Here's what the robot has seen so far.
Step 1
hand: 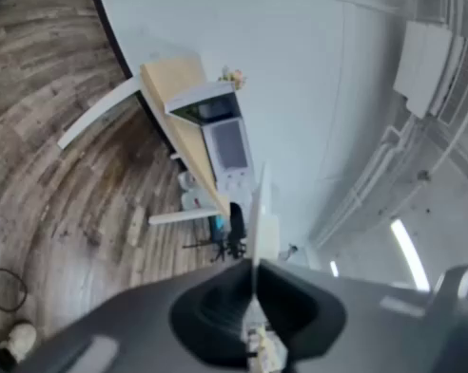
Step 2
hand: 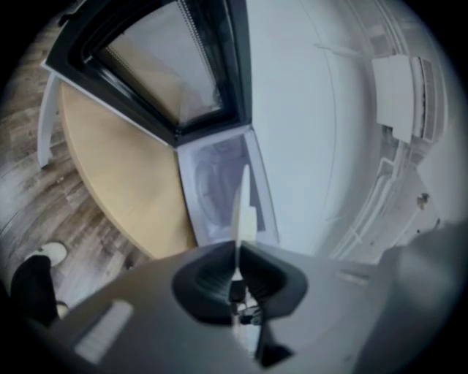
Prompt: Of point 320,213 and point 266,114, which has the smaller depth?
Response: point 266,114

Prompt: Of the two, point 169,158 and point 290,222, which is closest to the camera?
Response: point 169,158

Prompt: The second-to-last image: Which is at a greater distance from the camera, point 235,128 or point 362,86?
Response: point 362,86

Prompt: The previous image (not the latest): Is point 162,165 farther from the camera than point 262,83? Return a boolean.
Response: true

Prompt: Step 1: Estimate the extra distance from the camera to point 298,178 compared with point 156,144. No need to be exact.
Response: 0.79 m

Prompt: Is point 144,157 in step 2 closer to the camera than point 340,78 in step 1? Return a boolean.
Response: true

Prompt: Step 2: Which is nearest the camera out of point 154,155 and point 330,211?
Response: point 154,155

